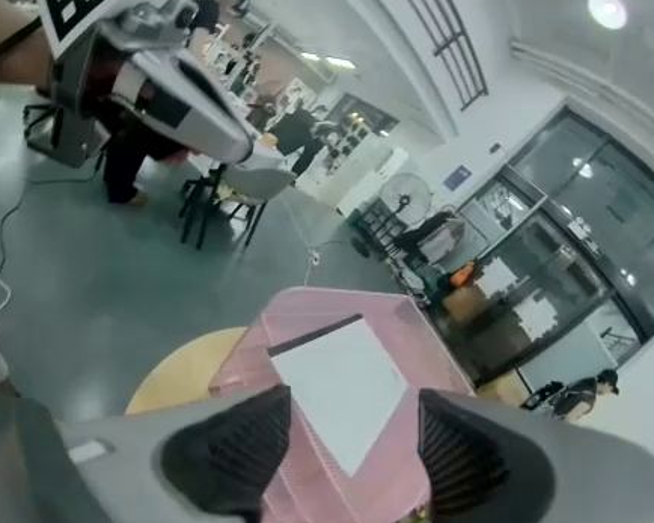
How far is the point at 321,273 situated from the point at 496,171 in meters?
3.260

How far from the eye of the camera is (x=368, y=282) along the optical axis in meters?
2.935

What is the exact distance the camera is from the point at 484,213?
3.056 meters

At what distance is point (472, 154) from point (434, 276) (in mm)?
2174

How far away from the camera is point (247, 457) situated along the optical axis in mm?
73

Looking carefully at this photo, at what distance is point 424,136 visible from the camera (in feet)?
12.452

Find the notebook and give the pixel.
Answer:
[344,376]

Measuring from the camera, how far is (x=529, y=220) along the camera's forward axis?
2.542 metres

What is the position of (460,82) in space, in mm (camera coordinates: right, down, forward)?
(2048, -2967, 2750)

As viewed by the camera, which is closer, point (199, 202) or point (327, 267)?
point (199, 202)

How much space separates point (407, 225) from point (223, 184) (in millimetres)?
2989

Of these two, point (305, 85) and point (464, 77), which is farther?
point (305, 85)

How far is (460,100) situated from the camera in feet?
9.918

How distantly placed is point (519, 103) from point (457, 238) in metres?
2.663

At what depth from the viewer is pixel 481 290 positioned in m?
2.901

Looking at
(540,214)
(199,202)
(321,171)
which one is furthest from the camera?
(321,171)

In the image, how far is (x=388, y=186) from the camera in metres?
3.423

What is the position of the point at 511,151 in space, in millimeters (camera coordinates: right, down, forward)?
(2814, -1790, 2669)
